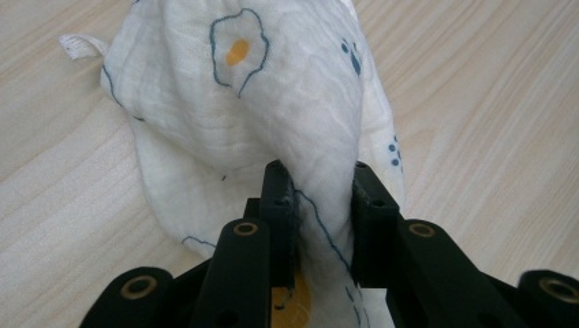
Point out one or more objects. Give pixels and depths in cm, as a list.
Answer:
- cloth [273,103]: 8.0 cm

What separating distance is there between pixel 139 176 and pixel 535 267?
21.9cm

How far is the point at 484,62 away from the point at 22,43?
0.822 feet

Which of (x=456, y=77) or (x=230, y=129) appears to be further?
(x=456, y=77)

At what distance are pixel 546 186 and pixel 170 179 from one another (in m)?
0.213

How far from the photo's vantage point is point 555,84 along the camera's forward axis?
0.627ft

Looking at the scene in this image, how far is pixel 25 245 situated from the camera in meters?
0.127

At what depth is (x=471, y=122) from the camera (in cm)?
17.6

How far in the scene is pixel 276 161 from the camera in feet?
0.312

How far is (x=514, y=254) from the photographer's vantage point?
0.551 feet

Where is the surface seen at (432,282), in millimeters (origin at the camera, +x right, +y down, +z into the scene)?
(27, 22, 55)

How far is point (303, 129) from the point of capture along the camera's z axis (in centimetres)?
7.7

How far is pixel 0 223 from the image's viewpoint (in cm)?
12.6

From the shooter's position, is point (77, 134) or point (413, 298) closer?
point (413, 298)

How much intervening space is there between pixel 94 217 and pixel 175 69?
3.43 inches

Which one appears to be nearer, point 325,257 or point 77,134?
point 325,257

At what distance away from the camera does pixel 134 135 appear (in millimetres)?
131

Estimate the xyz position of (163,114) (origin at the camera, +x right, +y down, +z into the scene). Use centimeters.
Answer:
(-4.1, -1.6, 9.6)
